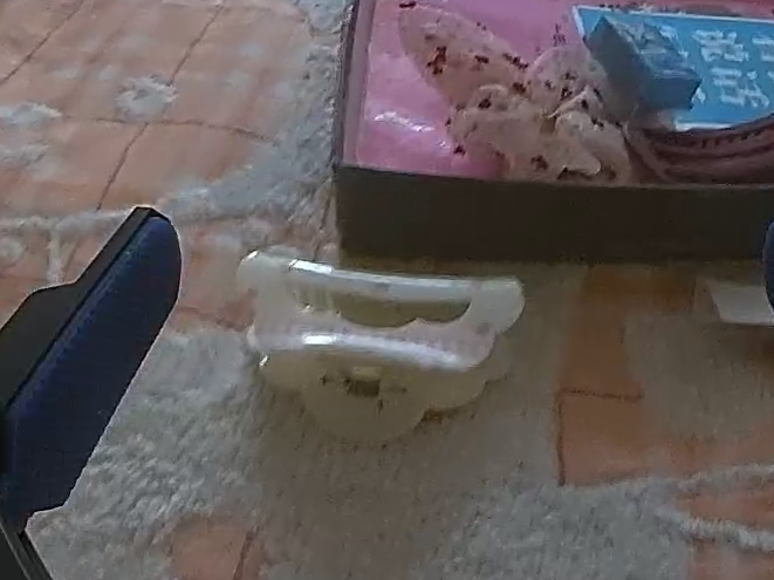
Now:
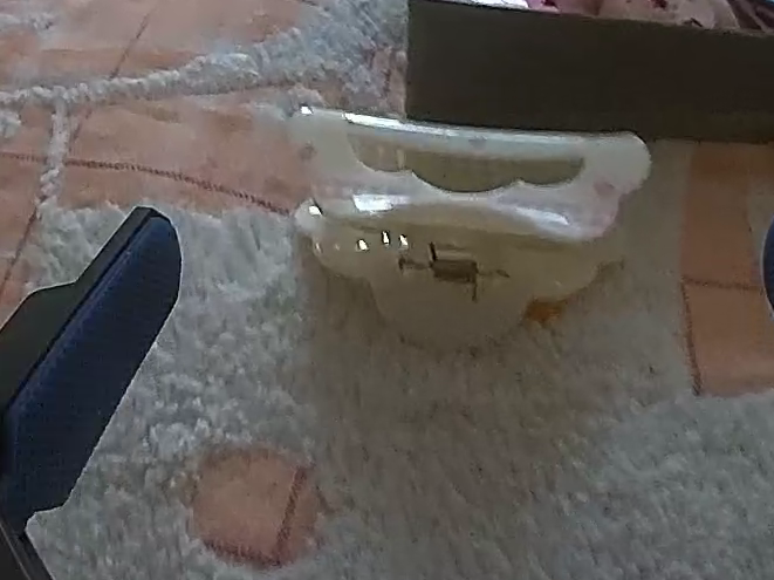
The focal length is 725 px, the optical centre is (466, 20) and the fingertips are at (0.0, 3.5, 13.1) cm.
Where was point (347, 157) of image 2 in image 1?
[282, 299]
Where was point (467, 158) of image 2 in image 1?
[378, 300]
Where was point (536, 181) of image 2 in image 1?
[431, 318]
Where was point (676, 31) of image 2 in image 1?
[557, 187]
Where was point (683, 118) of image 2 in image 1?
[575, 247]
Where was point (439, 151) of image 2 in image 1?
[356, 294]
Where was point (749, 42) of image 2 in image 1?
[628, 193]
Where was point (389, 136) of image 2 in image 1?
[317, 281]
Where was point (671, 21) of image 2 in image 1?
[551, 179]
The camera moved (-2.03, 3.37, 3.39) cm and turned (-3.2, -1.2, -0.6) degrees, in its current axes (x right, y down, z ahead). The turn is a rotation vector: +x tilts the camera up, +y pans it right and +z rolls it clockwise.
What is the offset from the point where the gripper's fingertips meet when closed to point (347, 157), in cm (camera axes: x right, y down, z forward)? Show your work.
In image 1: (282, 299)
Lens distortion: too large to triangulate
Depth: about 14.2 cm
Right of the camera = (x - centre x) * depth / focal length = (347 - 466) * 14.2 / 725 = -2.3 cm
Down from the camera = (y - centre y) * depth / focal length = (157 - 20) * 14.2 / 725 = 2.7 cm
From the fingertips = (right, down, depth) - fingertips = (-2.3, 2.7, 14.2) - (0.0, 3.5, 13.1) = (-2.3, -0.8, 1.1) cm
If I closed now, would that point be between the fingertips? maybe
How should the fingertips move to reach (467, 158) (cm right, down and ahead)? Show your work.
In image 1: (378, 300)
Lens distortion: too large to triangulate
Depth: about 14.4 cm
Right of the camera = (x - centre x) * depth / focal length = (467 - 466) * 14.4 / 725 = 0.0 cm
Down from the camera = (y - centre y) * depth / focal length = (158 - 20) * 14.4 / 725 = 2.7 cm
From the fingertips = (right, down, depth) - fingertips = (0.0, 2.7, 14.4) - (0.0, 3.5, 13.1) = (0.0, -0.8, 1.3) cm
If I closed now, would that point be between the fingertips? maybe
